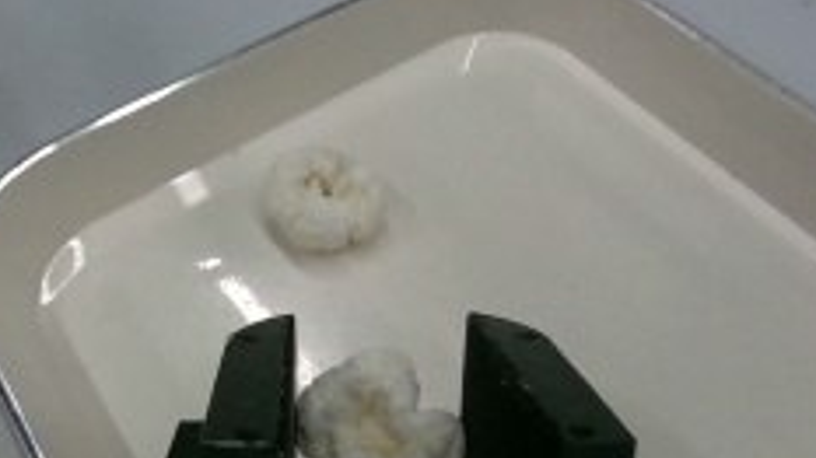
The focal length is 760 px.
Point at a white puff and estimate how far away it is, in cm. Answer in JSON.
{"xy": [327, 197], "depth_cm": 14.5}
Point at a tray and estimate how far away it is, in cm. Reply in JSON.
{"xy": [807, 323], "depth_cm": 13.6}
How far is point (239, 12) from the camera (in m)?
0.20
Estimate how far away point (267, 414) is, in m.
0.08
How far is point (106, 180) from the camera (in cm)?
15.6
